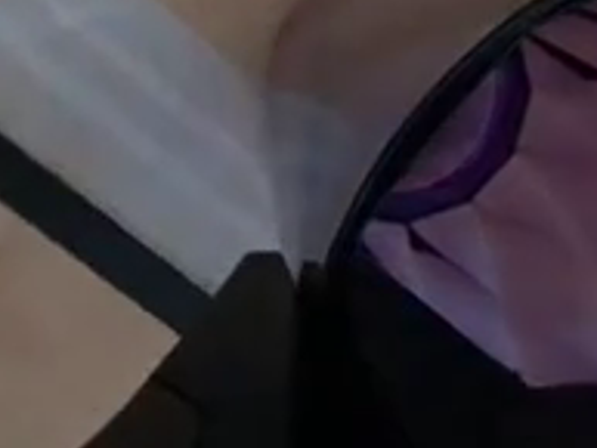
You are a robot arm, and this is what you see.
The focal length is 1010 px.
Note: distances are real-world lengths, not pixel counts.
The distance from the spot at pixel x=180, y=298 to the spot at pixel x=174, y=97 is 1.9 inches.
The z-distance from the camera to the spot at pixel x=174, y=196 is 9.7 inches.
Of the spot at pixel x=69, y=174 and the spot at pixel x=44, y=440, the one nearer the lens is the spot at pixel x=69, y=174.
The direct distance between the spot at pixel x=156, y=69 and the spot at pixel x=378, y=381 works out to 6.8 inches.
